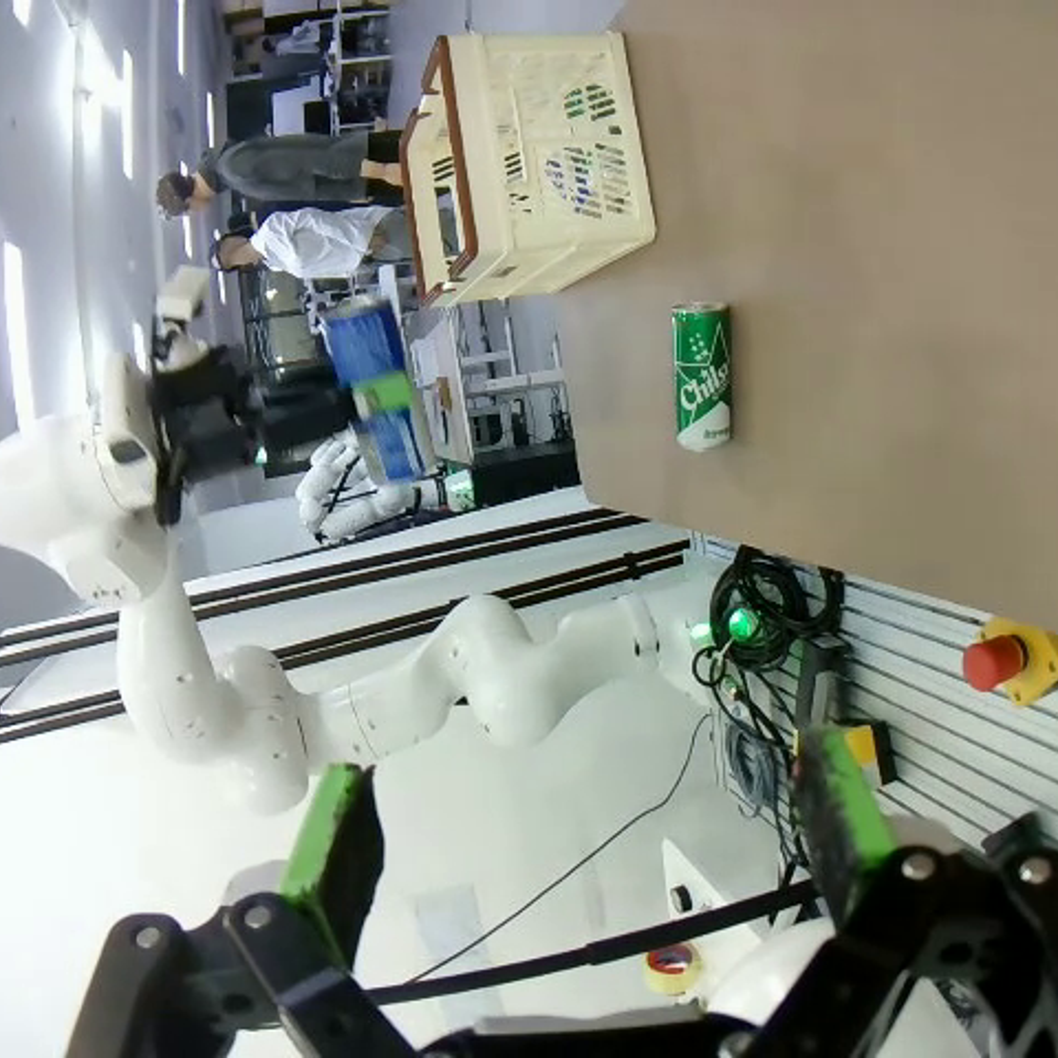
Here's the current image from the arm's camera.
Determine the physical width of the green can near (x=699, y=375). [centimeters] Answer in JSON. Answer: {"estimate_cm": 5.3}
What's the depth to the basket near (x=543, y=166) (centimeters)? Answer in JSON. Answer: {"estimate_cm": 74.7}
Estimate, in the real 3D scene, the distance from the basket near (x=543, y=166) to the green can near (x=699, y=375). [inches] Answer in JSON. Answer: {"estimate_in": 10.9}
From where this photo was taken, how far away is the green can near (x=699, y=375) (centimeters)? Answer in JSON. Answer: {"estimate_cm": 71.1}
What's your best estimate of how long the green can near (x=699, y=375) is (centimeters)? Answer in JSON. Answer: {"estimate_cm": 13.4}
